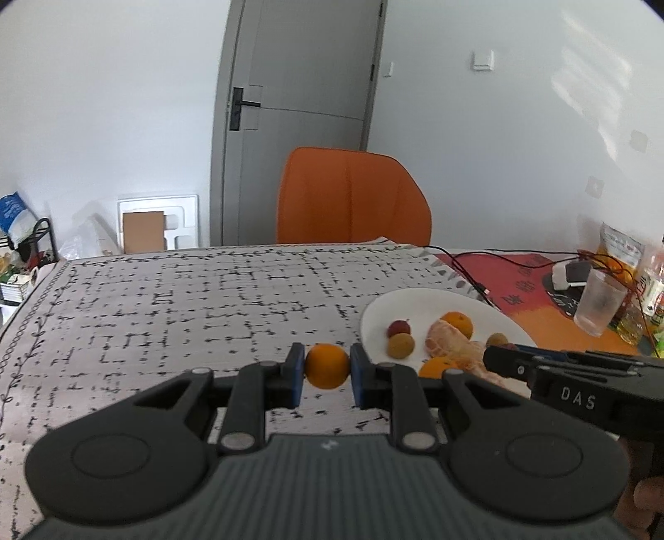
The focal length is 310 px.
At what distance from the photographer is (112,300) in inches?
12.50

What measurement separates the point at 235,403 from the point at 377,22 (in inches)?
81.08

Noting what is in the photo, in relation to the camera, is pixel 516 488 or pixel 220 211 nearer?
pixel 516 488

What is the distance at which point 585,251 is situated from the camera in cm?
56.4

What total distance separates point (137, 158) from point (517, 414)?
176.4 centimetres

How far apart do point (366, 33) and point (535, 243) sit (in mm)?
1510

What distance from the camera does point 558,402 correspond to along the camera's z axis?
10.7 cm

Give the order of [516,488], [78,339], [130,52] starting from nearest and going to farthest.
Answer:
[516,488] → [78,339] → [130,52]

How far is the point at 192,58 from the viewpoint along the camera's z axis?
116.5 centimetres

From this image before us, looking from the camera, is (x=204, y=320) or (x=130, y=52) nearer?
(x=204, y=320)

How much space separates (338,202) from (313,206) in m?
0.09

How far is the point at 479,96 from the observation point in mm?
922

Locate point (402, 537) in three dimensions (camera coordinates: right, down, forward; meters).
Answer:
(0.012, 0.040, 0.034)

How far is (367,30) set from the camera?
54.39 inches

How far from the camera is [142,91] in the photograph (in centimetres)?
114.8

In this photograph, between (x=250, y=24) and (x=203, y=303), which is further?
(x=250, y=24)

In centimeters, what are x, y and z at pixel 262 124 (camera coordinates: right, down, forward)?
(-35.5, -81.4, 148.0)

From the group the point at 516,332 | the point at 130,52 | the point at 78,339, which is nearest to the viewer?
the point at 78,339

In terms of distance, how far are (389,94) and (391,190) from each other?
970 millimetres

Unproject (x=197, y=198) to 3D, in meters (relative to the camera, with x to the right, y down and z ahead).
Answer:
(-0.712, -0.426, 1.528)

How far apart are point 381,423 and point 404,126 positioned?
58.69 inches

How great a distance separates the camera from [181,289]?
364mm

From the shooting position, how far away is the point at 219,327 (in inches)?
12.12
